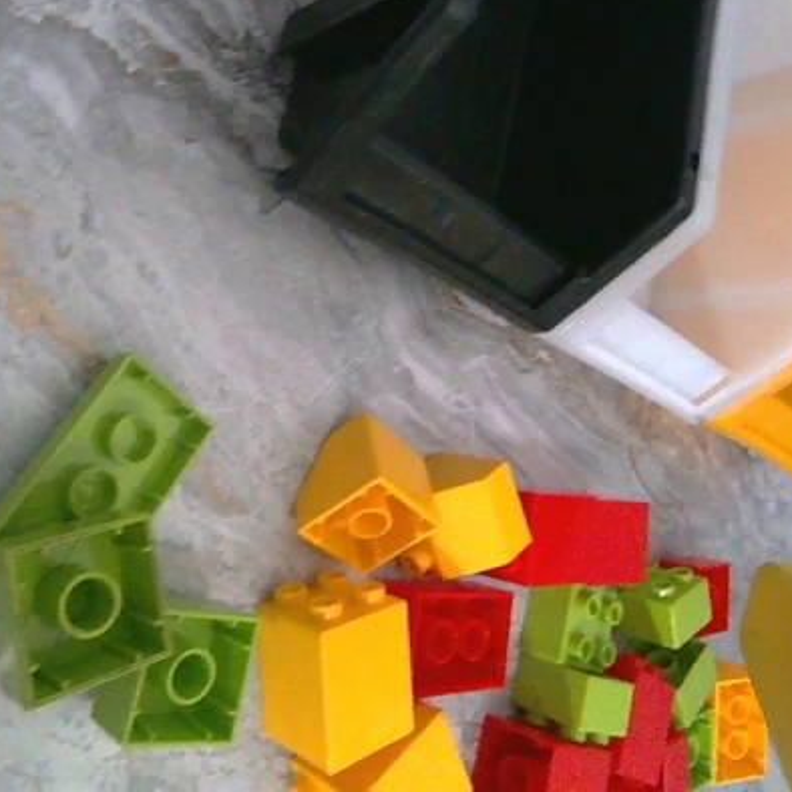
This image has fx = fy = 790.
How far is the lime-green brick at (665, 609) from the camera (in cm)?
32.8
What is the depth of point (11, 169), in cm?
19.3
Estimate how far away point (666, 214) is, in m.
0.25
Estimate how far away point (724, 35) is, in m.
0.27
